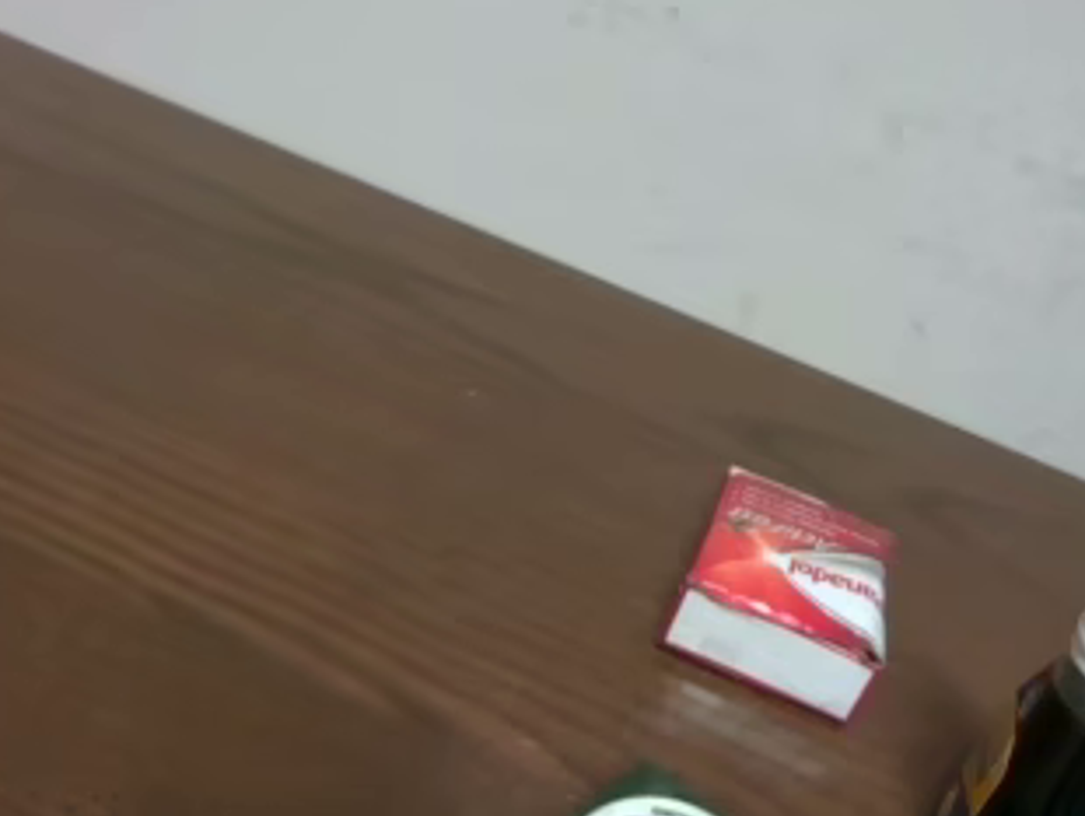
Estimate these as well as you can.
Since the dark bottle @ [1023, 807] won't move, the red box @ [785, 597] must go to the right in the image to meet it.
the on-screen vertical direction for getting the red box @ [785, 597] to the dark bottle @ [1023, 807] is down
